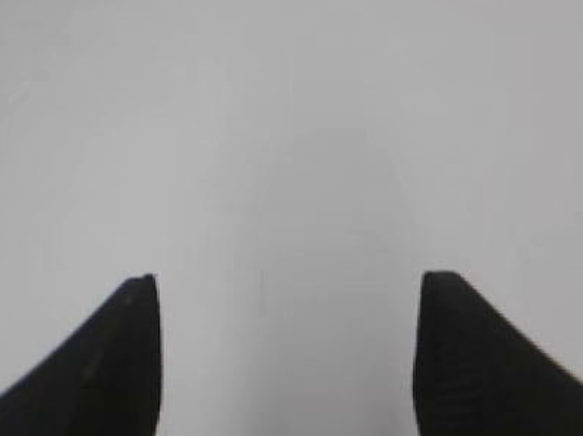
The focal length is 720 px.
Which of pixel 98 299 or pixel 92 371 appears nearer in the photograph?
pixel 92 371

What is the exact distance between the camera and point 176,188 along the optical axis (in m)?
0.401

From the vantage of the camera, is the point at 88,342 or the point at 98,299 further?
the point at 98,299

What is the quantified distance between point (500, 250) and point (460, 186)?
43 mm

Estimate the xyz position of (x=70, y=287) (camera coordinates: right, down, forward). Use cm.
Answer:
(-11.1, 3.5, 36.9)

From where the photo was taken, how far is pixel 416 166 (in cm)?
41.3

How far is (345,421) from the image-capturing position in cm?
33.8

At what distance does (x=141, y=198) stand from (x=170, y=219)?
0.022 m

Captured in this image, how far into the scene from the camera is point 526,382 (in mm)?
86

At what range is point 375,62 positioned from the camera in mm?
455

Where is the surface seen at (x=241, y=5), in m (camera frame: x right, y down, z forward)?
(-0.033, -0.143, 0.480)

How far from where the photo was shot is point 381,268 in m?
0.379

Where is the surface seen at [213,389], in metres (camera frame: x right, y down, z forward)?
(-0.036, 0.079, 0.344)

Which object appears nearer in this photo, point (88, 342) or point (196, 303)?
point (88, 342)

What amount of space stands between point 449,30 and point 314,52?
0.092 meters

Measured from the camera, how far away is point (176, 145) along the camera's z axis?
1.368ft

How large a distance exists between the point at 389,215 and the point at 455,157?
0.186 feet

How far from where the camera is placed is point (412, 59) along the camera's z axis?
45.7 centimetres

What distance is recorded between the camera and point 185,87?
440mm

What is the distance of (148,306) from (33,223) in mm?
301

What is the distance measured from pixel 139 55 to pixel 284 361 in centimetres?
21.9
